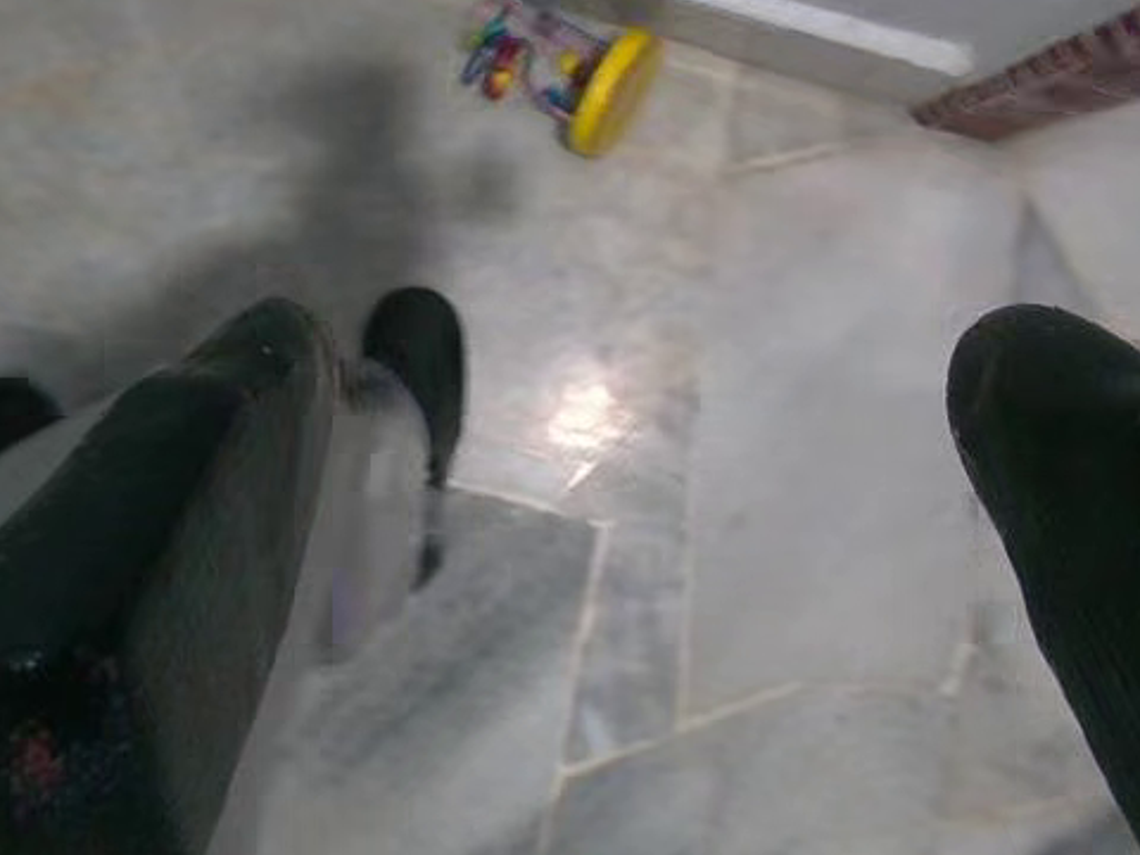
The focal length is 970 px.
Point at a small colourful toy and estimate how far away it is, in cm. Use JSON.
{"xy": [521, 39], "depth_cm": 63.4}
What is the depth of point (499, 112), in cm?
64.4
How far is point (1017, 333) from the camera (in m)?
0.10
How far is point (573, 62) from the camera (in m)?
0.64
